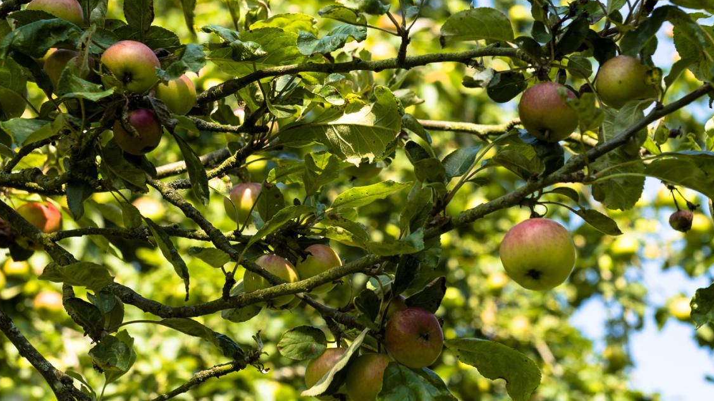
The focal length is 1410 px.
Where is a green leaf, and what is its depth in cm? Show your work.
Pixel: (500, 364)
Opposite edges: (447, 340), (537, 385)
Size in the image = √((537 - 447)² + (385 - 340)²) = 101 px
Real size ≈ 8.7 cm
Depth = focal length · real size / size in the image = 1410 · 8.7 / 101 = 121.5 cm
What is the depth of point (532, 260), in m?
1.22
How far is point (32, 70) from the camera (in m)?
1.22
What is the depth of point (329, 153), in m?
1.28
